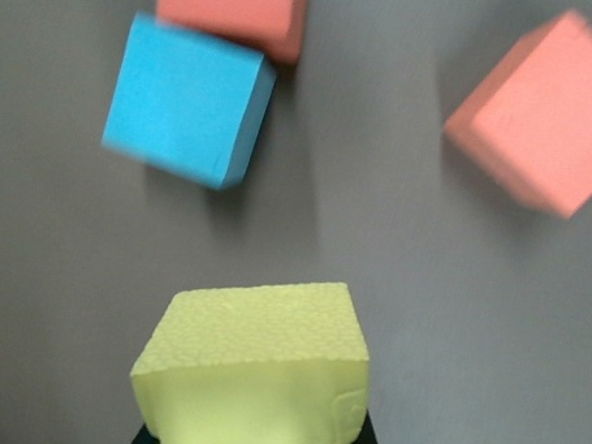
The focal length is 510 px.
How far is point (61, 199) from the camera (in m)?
0.31
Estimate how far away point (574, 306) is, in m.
0.29
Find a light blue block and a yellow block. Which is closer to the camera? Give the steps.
Light blue block: pixel (193, 90), depth ≈ 22.9 cm
Yellow block: pixel (251, 375), depth ≈ 12.3 cm
Depths: 12.3 < 22.9
Answer: yellow block
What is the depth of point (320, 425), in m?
0.13
